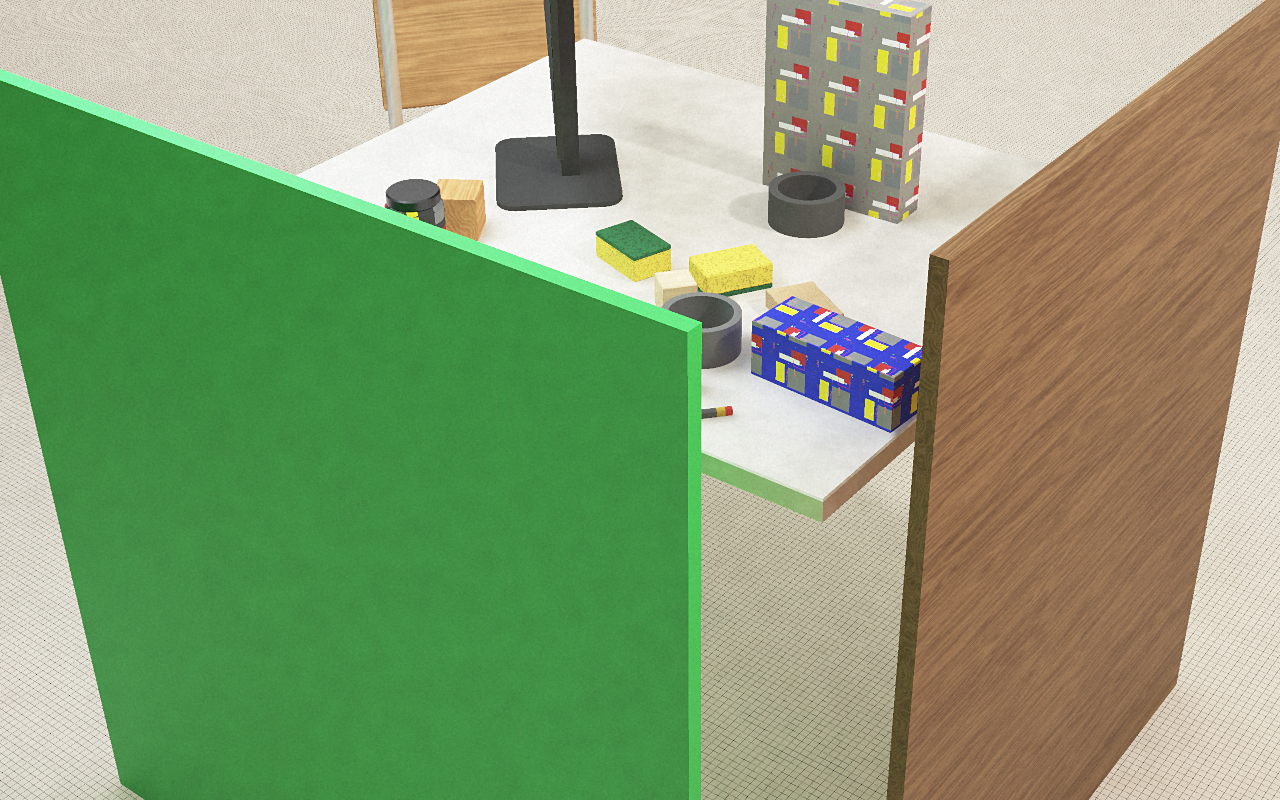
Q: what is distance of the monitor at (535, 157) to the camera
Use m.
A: Along the camera's viewing axis, the monitor at (535, 157) is 2.50 metres out.
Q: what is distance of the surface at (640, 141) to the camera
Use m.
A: Along the camera's viewing axis, the surface at (640, 141) is 2.56 metres out.
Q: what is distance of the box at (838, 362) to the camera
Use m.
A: Along the camera's viewing axis, the box at (838, 362) is 1.92 metres out.
